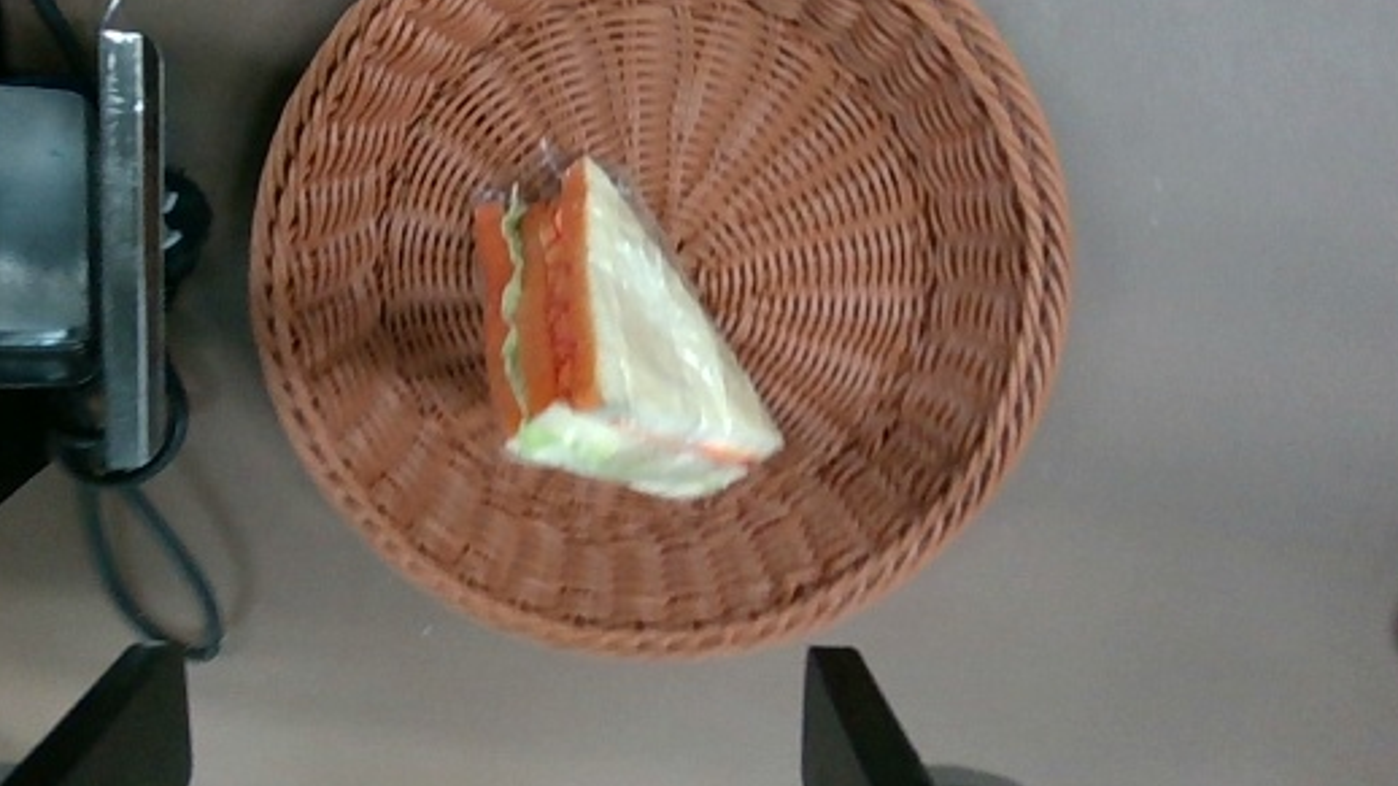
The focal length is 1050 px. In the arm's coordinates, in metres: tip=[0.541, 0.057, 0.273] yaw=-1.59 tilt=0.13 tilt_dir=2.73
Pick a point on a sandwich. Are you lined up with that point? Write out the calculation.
Sandwich: at (616, 341)
Spot straight below the gripper: (563, 351)
Gap right in the picture ≈ 0.016 m
Gap up in the picture ≈ 0.002 m
Picture right, in the arm's axes = (cos(yaw), sin(yaw)) = (cos(-1.59), sin(-1.59)) = (-0.019, -1.000)
Picture up, in the arm's axes = (-sin(yaw), cos(yaw)) = (1.000, -0.019)
Move = gap right · picture right + gap up · picture up = 0.016 · (-0.019, -1.000) + 0.002 · (1.000, -0.019) = (0.002, -0.016) m
Target = tip + move = (0.541, 0.057) + (0.002, -0.016) = (0.543, 0.041) m
Length of the move = √(0.002² + (-0.016)²) = 0.016 m
Lined up (within 0.02 m)? 0.016 < 0.02, so yes
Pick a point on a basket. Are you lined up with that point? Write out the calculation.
Basket: at (900, 149)
Spot straight below the gripper: (563, 351)
Gap right in the picture ≈ 0.122 m
Gap up in the picture ≈ 0.048 m
Picture right, in the arm's axes = (cos(yaw), sin(yaw)) = (cos(-1.59), sin(-1.59)) = (-0.019, -1.000)
Picture up, in the arm's axes = (-sin(yaw), cos(yaw)) = (1.000, -0.019)
Move = gap right · picture right + gap up · picture up = 0.122 · (-0.019, -1.000) + 0.048 · (1.000, -0.019) = (0.046, -0.123) m
Target = tip + move = (0.541, 0.057) + (0.046, -0.123) = (0.587, -0.066) m
Length of the move = √(0.046² + (-0.123)²) = 0.131 m
Lined up (within 0.02 m)? 0.131 ≥ 0.02, so no
